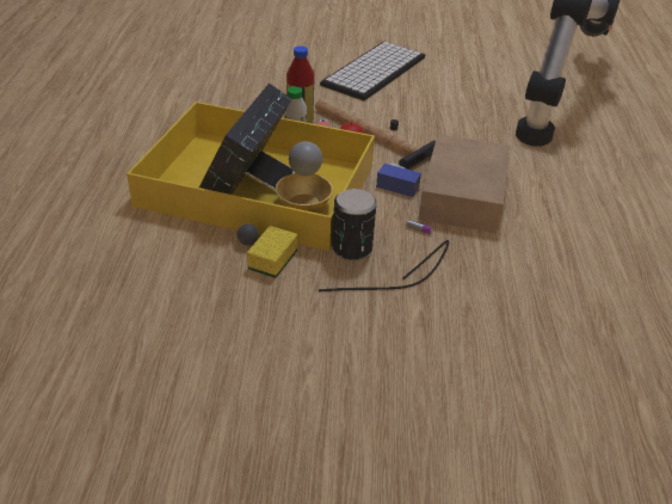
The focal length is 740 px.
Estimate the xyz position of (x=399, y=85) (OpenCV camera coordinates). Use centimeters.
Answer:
(15.8, -41.5, 187.9)

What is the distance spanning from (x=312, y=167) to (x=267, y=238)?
0.647 ft

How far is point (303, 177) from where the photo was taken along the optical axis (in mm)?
1484

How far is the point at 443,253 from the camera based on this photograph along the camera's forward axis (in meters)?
1.358

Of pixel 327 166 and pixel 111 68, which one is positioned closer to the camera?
pixel 327 166

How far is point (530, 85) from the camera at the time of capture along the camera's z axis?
1610mm

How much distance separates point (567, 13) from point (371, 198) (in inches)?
24.94

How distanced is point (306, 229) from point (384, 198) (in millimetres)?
223

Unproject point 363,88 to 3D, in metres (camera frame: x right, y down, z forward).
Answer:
(0.066, -0.393, 1.820)

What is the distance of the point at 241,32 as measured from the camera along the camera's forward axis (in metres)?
2.087

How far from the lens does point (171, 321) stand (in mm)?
1201

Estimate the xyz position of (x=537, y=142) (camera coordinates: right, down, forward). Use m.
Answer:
(0.448, -0.242, 1.666)

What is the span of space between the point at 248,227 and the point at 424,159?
1.503ft

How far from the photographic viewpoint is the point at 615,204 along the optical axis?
1.510 m

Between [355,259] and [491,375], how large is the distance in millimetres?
334

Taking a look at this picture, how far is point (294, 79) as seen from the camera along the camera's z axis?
5.273ft

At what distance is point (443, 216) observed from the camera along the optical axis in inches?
56.14

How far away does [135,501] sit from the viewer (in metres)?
0.945

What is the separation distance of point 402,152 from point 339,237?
38.3cm
